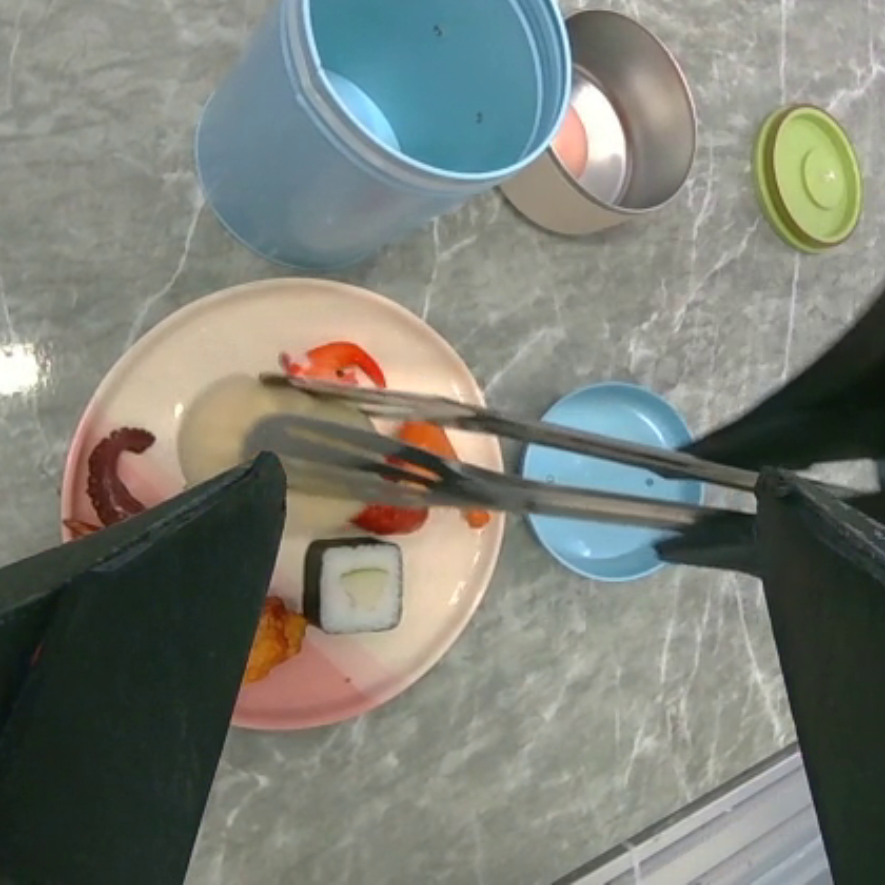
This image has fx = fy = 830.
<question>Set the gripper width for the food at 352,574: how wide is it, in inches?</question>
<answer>1.8 inches.</answer>
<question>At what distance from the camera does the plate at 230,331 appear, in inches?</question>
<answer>14.9 inches.</answer>
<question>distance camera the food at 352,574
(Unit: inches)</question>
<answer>14.9 inches.</answer>
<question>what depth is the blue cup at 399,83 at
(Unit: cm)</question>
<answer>40.2 centimeters.</answer>
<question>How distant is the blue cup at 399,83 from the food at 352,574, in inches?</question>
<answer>9.3 inches.</answer>
